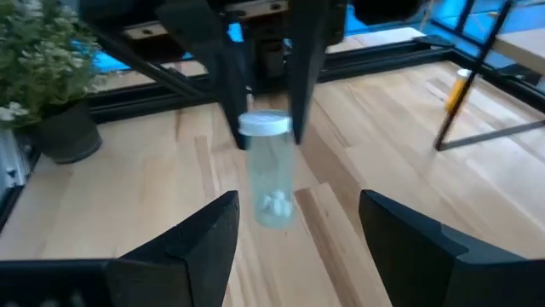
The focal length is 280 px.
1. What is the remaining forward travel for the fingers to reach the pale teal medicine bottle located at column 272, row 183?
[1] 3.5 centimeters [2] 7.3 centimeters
1
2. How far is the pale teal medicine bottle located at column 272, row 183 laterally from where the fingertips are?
left by 1.3 centimeters
